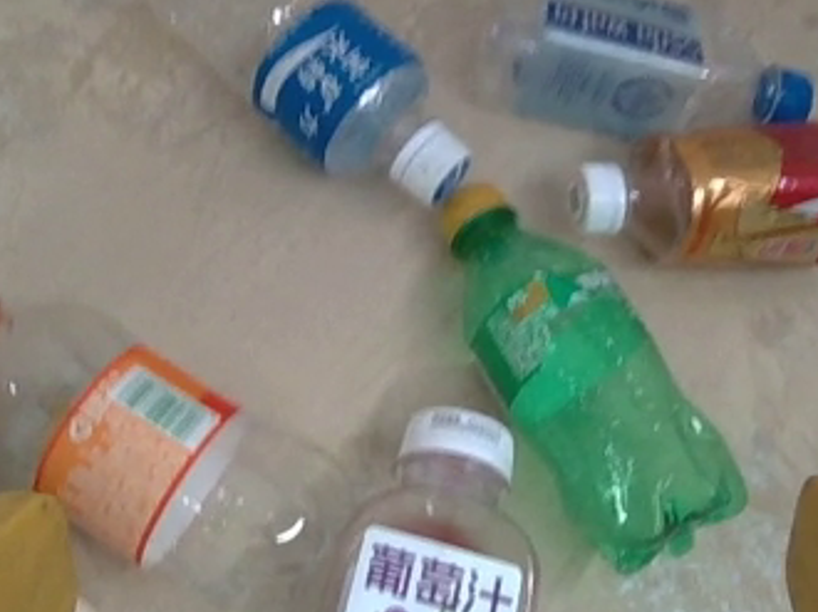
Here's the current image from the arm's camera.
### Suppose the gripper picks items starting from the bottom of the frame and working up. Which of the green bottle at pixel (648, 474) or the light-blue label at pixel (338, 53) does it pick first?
The green bottle.

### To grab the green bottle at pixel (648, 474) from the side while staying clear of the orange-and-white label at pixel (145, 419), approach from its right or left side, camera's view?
Right.

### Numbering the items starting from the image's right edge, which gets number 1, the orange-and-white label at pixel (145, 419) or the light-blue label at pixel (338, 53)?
The light-blue label.

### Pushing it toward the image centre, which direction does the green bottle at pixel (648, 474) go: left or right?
Left.

